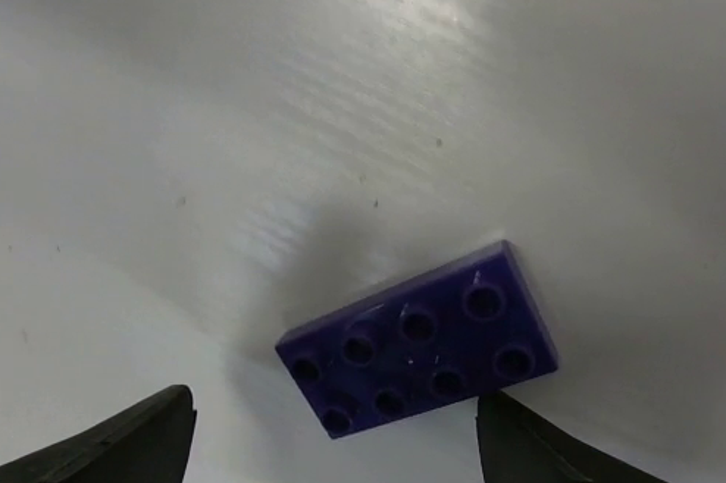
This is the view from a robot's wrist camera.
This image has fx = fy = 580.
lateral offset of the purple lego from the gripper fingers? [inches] Right by 1.1 inches.
